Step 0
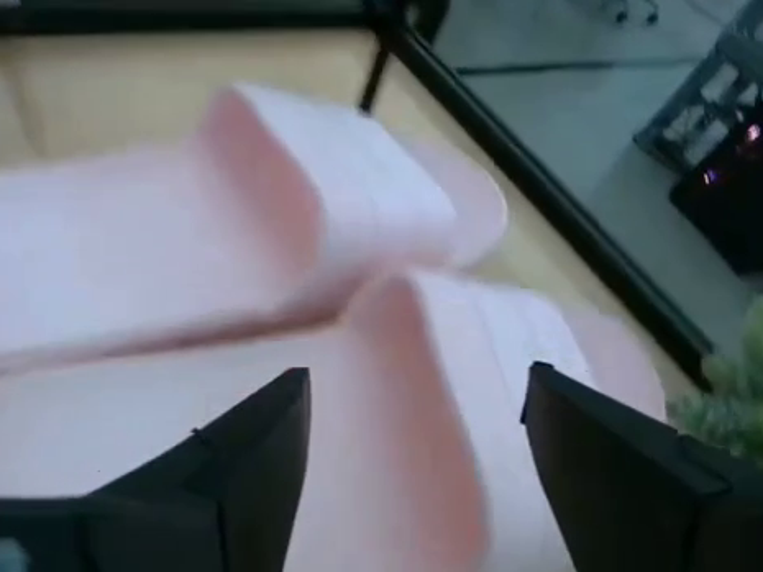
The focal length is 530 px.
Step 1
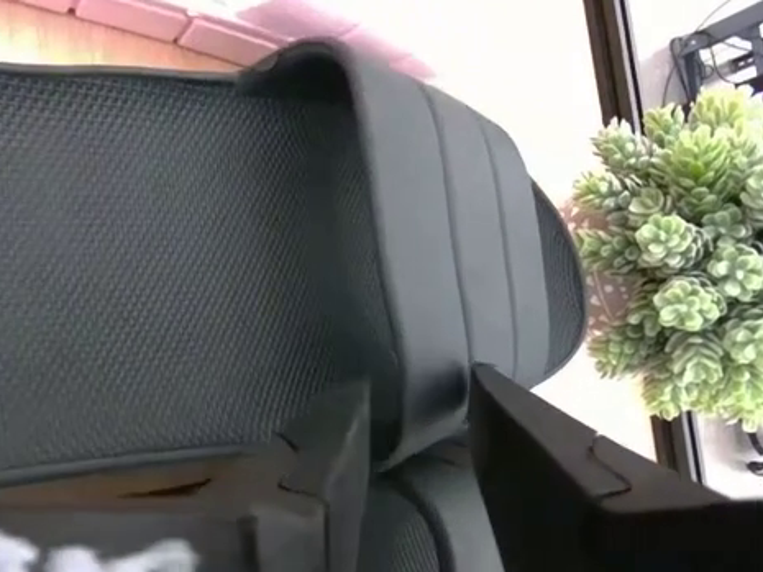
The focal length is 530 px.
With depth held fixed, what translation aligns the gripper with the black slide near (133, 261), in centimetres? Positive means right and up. (-5.6, +2.6)
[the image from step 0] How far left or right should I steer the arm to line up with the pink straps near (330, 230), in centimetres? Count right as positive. -2.2
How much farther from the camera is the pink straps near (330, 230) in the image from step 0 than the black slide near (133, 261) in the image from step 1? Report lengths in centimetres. 6.9
